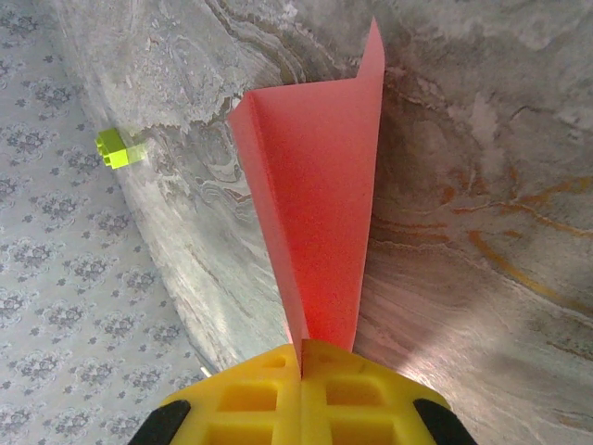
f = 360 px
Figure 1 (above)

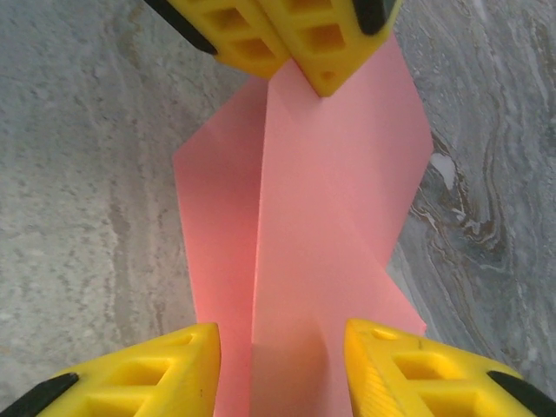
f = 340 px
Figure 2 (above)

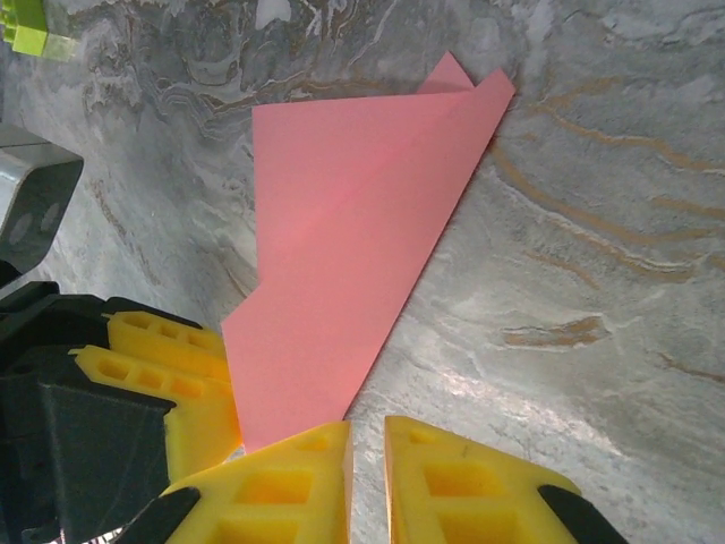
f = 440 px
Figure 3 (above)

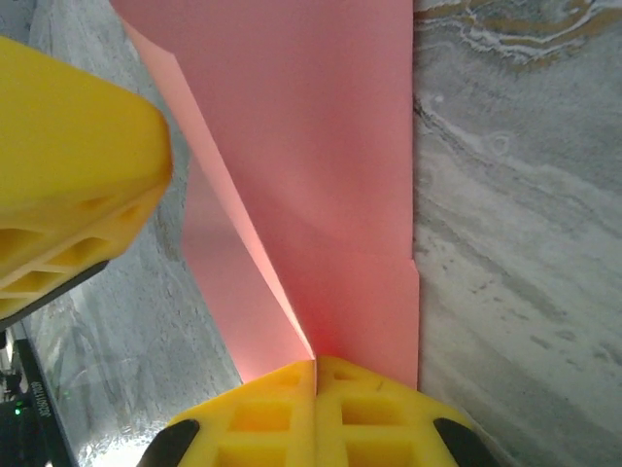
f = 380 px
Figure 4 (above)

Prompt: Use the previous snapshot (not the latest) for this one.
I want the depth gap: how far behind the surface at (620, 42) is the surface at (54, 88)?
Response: 269 millimeters

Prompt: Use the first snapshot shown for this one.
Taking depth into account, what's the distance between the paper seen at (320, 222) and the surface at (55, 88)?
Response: 671 millimeters

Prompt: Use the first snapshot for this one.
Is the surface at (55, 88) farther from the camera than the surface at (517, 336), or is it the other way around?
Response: the surface at (55, 88)

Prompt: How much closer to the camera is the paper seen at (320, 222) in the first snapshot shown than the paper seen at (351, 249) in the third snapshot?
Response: 37 millimeters

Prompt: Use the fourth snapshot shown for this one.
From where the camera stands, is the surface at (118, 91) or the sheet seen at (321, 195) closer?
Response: the surface at (118, 91)

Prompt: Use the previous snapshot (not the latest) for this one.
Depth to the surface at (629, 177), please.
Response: 90 millimeters

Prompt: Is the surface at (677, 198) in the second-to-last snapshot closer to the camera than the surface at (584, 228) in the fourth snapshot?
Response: no

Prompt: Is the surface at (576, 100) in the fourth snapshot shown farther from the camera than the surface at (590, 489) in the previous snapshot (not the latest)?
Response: no

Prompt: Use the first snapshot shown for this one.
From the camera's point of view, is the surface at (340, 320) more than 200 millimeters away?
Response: no

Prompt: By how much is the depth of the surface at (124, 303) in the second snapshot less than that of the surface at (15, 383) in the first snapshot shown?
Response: 469 millimeters

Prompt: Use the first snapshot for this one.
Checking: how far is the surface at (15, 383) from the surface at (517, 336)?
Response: 739 millimeters

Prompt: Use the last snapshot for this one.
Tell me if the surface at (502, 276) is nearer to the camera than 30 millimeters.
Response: no

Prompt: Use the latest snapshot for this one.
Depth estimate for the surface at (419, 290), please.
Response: 82 millimeters

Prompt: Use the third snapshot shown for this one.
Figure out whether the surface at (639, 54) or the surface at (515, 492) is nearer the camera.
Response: the surface at (515, 492)

